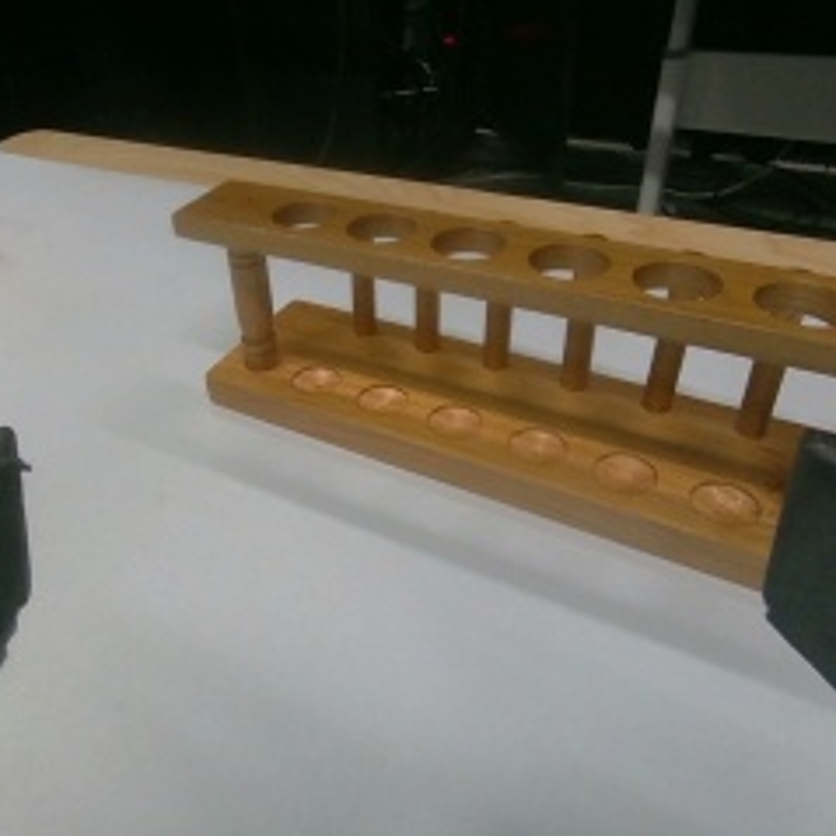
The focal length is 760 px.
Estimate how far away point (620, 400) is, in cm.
27.5
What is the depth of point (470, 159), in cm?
212.9
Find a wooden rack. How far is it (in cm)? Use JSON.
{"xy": [655, 466], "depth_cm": 24.7}
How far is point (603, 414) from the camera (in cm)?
27.0
